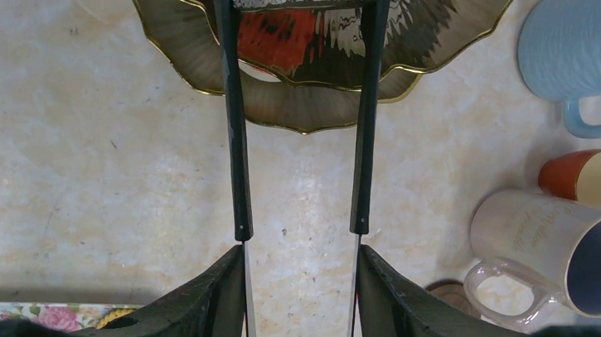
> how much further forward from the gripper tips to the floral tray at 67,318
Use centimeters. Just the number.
3.5
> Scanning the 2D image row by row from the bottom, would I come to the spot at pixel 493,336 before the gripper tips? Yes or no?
yes
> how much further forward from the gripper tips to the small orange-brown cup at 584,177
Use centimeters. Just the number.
14.9
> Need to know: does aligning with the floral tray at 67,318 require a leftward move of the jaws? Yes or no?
yes
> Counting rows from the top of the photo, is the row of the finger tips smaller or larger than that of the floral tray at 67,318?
smaller
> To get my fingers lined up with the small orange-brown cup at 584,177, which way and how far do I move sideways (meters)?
right 0.258
